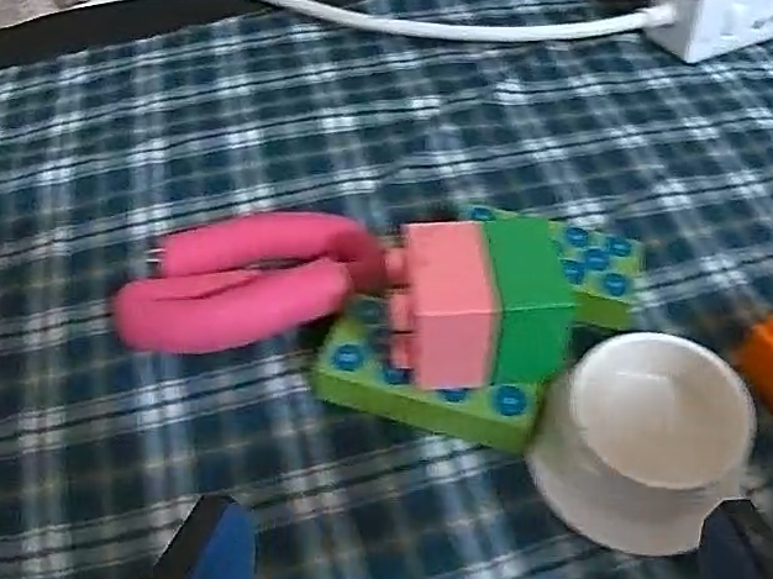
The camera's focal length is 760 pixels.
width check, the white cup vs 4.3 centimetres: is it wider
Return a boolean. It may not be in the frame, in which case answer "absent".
true
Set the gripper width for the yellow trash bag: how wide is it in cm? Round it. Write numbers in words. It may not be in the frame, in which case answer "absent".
absent
